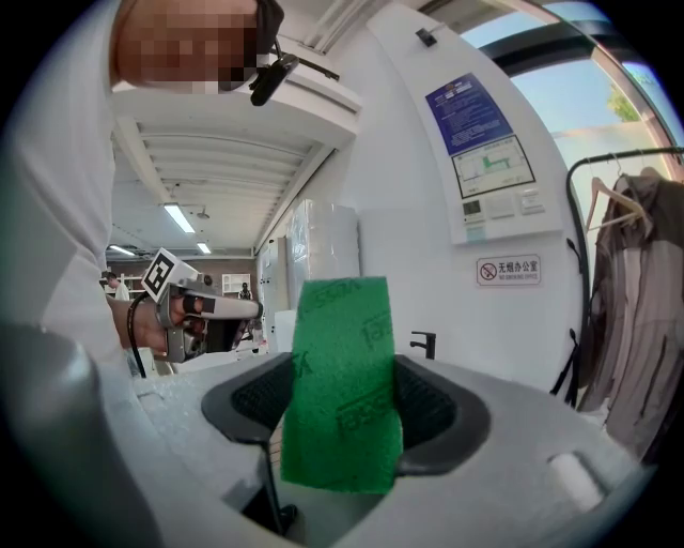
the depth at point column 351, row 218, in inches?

42 inches

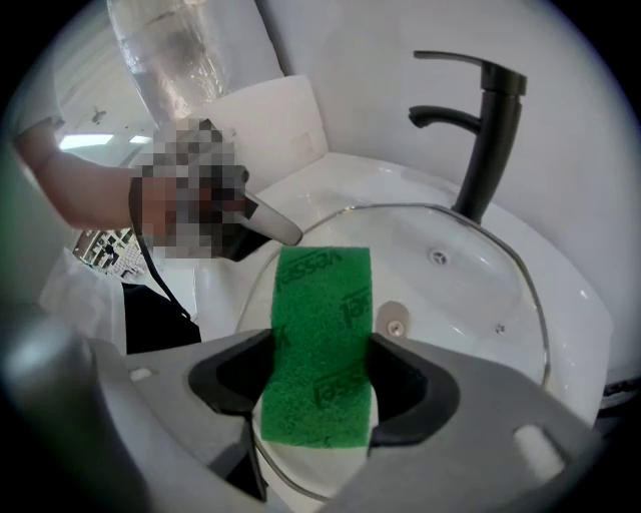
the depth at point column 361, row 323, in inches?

3 inches

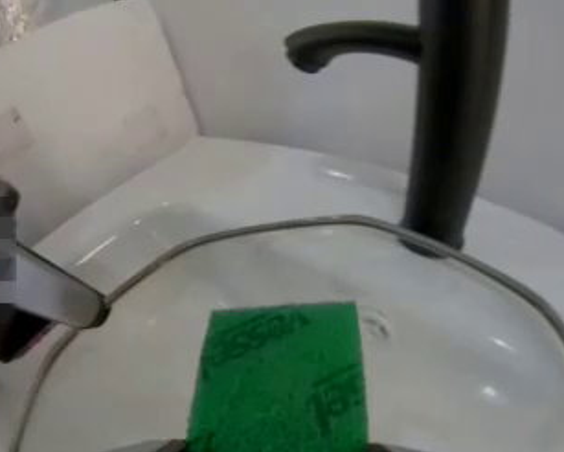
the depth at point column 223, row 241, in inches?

10 inches

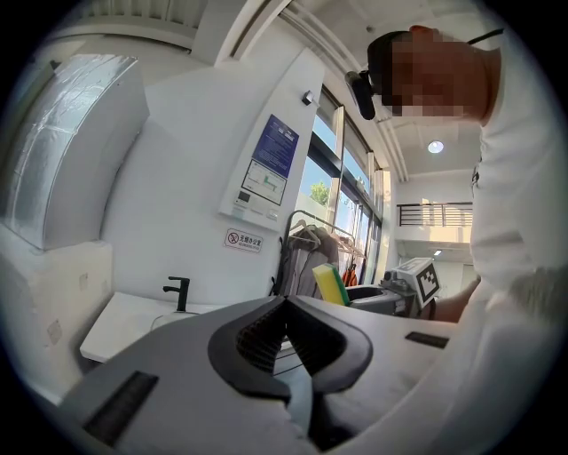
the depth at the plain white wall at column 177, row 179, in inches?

23 inches

